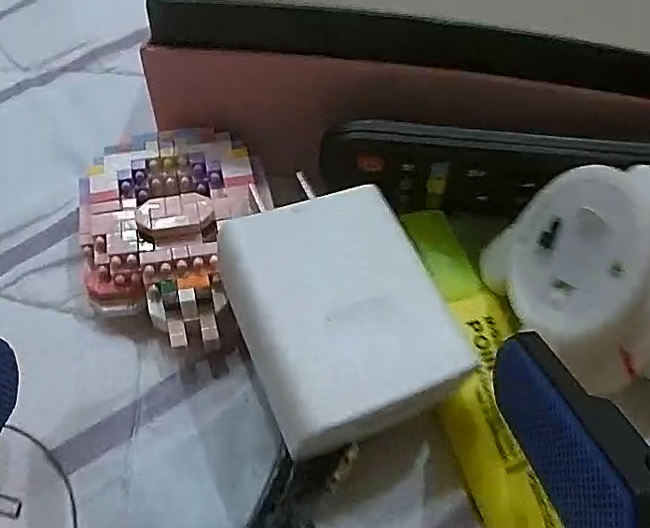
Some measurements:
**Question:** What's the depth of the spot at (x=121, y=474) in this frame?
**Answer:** 11.7 cm

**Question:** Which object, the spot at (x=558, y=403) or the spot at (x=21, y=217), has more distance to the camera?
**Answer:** the spot at (x=21, y=217)

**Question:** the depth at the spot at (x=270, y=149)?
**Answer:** 15.3 cm

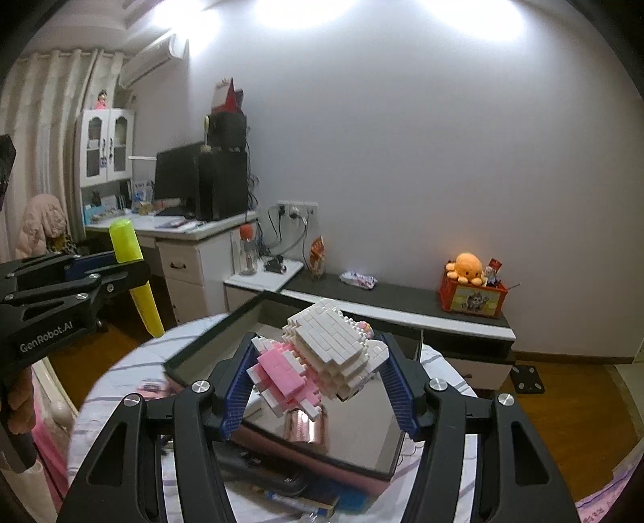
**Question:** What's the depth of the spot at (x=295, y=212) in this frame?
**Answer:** 134.8 cm

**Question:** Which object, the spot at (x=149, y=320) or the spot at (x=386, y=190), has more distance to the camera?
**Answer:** the spot at (x=386, y=190)

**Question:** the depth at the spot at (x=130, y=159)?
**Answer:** 159.6 cm

